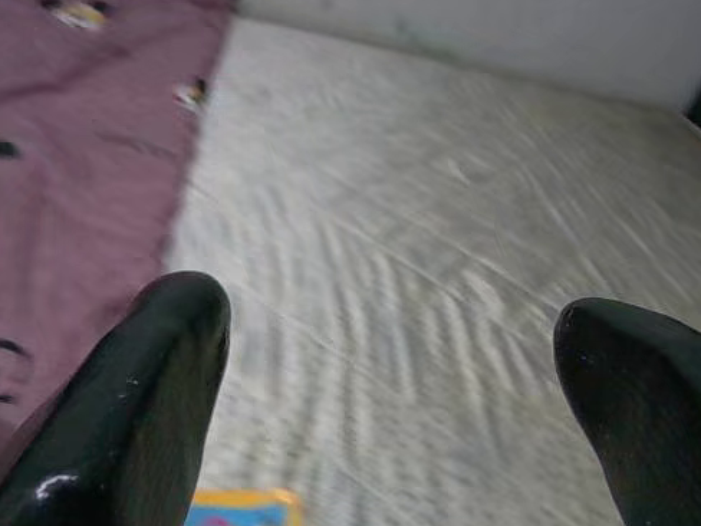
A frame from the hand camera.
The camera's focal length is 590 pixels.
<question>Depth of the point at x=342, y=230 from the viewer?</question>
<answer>74.2 centimeters</answer>
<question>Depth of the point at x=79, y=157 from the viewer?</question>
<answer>69.3 centimeters</answer>
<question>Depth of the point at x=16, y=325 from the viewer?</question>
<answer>48.0 centimeters</answer>
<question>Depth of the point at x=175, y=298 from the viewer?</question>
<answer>8.9 centimeters</answer>
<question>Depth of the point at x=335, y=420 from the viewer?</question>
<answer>51.6 centimeters</answer>
